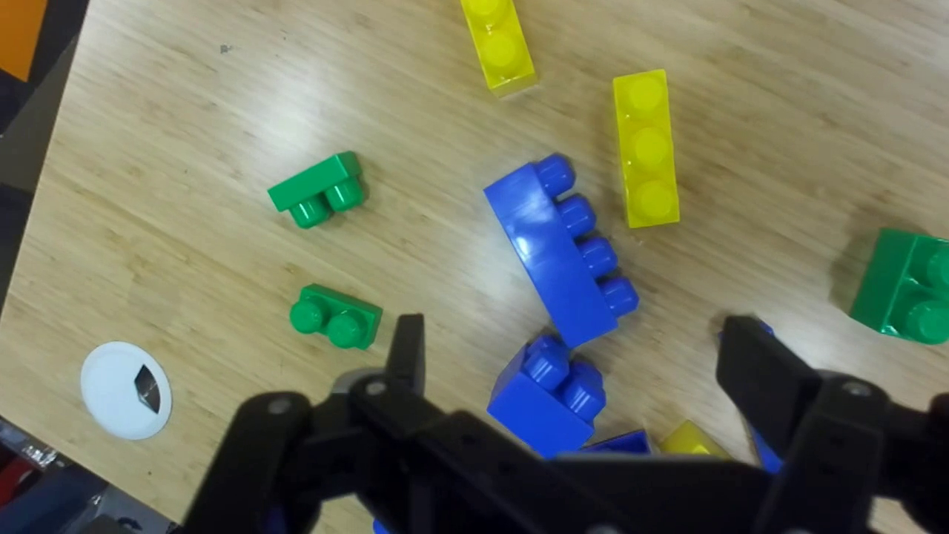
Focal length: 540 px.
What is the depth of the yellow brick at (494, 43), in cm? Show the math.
Real span ≈ 3.1 cm
Endpoints: (476, 50), (523, 35)
Span in the image = √((523 − 476)² + (50 − 35)²) = 49 px
Distance from the camera = focal length × real span ÷ span in the image = 540 × 3.1 ÷ 49 = 34.2 cm
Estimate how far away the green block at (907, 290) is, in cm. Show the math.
Real span ≈ 6.2 cm
Endpoints: (897, 336), (920, 234)
Span in the image = √((920 − 897)² + (336 − 234)²) = 105 px
Distance from the camera = focal length × real span ÷ span in the image = 540 × 6.2 ÷ 105 = 31.9 cm
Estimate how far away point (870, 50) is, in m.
0.342
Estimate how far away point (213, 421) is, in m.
0.482
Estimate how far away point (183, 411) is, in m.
0.486
